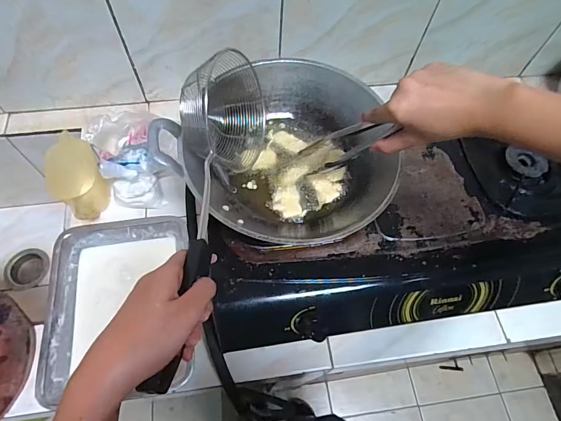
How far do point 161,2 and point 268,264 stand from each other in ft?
1.573

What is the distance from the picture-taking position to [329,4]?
0.651m

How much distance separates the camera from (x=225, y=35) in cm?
69.6

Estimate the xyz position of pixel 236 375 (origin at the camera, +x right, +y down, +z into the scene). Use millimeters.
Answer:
(-68, 255, 560)

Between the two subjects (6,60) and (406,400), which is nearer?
(6,60)

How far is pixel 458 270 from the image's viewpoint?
0.544 meters

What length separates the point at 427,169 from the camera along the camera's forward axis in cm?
61.5

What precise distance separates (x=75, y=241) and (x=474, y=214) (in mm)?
664

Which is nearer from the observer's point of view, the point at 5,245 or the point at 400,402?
the point at 5,245

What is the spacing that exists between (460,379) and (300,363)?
96.5 centimetres

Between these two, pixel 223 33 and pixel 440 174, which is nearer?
pixel 440 174

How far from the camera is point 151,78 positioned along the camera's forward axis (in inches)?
29.45

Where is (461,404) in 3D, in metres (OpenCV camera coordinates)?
(0.613, 0.657, 1.240)

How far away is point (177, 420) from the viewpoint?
1.164 m

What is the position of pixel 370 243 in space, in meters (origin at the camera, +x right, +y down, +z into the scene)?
(0.137, 0.050, 0.555)

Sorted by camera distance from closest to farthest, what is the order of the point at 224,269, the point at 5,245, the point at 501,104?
1. the point at 501,104
2. the point at 224,269
3. the point at 5,245

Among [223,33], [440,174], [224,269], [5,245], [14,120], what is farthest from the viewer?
[5,245]

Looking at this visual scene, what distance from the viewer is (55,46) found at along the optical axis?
0.657m

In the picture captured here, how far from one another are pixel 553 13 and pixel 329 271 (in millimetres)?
714

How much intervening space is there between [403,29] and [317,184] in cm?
41.2

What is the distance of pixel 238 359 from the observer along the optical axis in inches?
22.32

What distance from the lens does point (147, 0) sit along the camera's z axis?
61.0cm

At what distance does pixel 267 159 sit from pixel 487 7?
55.0 cm
